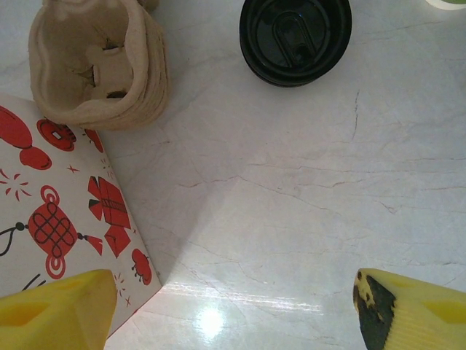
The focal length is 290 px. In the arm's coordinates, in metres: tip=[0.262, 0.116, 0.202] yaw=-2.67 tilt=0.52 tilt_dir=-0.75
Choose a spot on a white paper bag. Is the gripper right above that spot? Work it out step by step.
White paper bag: pixel (58, 219)
Going straight down, the gripper lands at: (272, 216)
Error right in the picture ≈ -0.143 m
Error up in the picture ≈ 0.010 m
Picture right, in the arm's axes = (cos(yaw), sin(yaw)) = (cos(-2.67), sin(-2.67)) = (-0.891, -0.454)
Picture up, in the arm's axes = (-sin(yaw), cos(yaw)) = (0.454, -0.891)
Move = error right × picture right + error up × picture up = -0.143 × (-0.891, -0.454) + 0.010 × (0.454, -0.891) = (0.132, 0.056) m
New position = tip + move = (0.262, 0.116) + (0.132, 0.056) = (0.394, 0.172) m
Length of the move = √(0.132² + 0.056²) = 0.143 m
Lined up (within 0.02 m)? 0.143 ≥ 0.02, so no
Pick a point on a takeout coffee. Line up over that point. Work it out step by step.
Takeout coffee: pixel (295, 40)
Going straight down, the gripper lands at: (272, 216)
Error right in the picture ≈ 0.024 m
Error up in the picture ≈ 0.156 m
Picture right, in the arm's axes = (cos(yaw), sin(yaw)) = (cos(-2.67), sin(-2.67)) = (-0.891, -0.454)
Picture up, in the arm's axes = (-sin(yaw), cos(yaw)) = (0.454, -0.891)
Move = error right × picture right + error up × picture up = 0.024 × (-0.891, -0.454) + 0.156 × (0.454, -0.891) = (0.049, -0.150) m
New position = tip + move = (0.262, 0.116) + (0.049, -0.150) = (0.311, -0.034) m
Length of the move = √(0.049² + (-0.150)²) = 0.158 m
Lined up before the move (within 0.02 m)? 0.158 ≥ 0.02, so no
